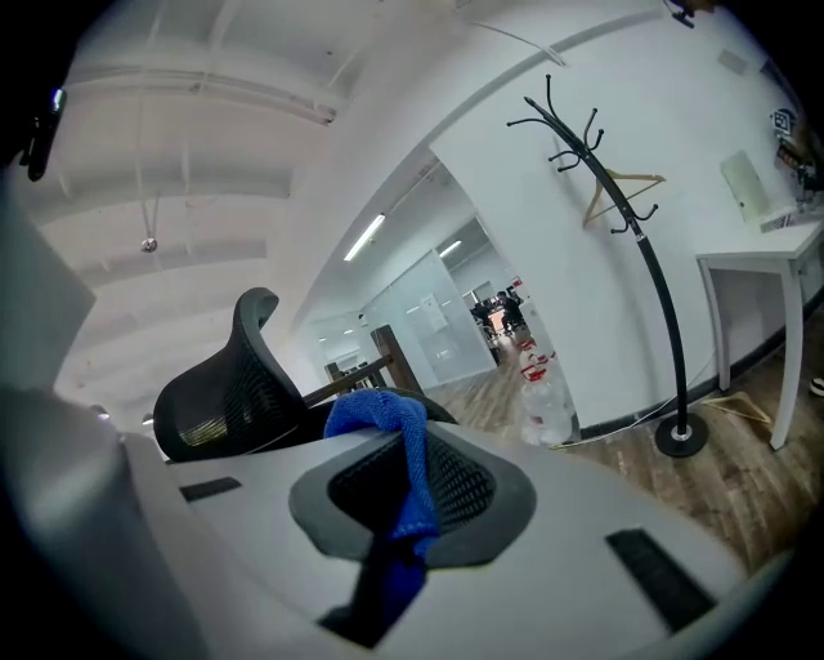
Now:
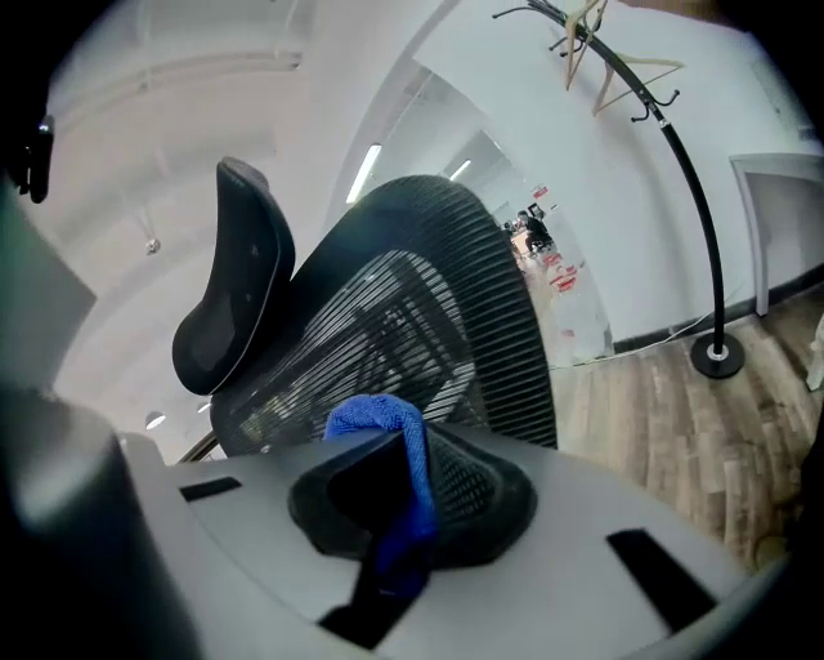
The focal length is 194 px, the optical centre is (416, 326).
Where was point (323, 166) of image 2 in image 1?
[329, 225]
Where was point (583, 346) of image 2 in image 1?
[551, 432]
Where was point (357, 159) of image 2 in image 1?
[363, 224]
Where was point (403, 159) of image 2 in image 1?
[402, 231]
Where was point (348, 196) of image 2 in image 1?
[346, 255]
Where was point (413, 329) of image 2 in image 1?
hidden
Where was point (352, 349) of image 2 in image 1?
hidden
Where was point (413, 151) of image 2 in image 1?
[412, 226]
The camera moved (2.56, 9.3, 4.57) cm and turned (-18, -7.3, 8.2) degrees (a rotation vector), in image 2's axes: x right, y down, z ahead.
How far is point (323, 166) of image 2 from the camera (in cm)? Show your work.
Match in image 1: (329, 225)
Lens distortion: too large to triangulate
Estimated depth ≈ 139.2 cm
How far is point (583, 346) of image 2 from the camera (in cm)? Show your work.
Match in image 1: (551, 432)
Lens distortion: too large to triangulate
Estimated depth ≈ 99.0 cm
